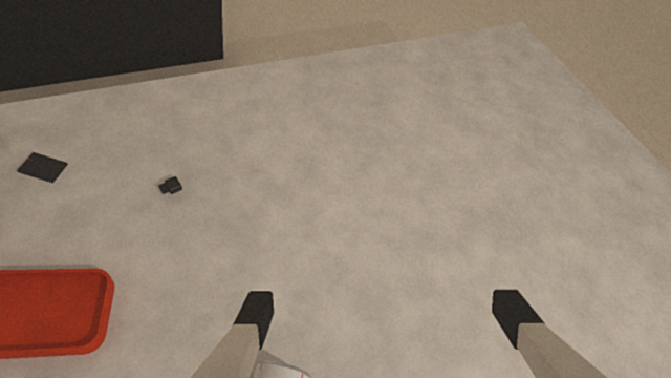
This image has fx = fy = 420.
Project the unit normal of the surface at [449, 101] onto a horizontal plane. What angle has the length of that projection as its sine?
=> 0 deg
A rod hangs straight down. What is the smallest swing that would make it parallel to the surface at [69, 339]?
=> 90 deg
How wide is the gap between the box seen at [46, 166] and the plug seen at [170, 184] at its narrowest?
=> 13.4 cm
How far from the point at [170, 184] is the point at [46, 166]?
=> 17.1 cm
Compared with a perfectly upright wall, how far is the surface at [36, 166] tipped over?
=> 90 deg
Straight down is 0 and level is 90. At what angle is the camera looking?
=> 35 deg
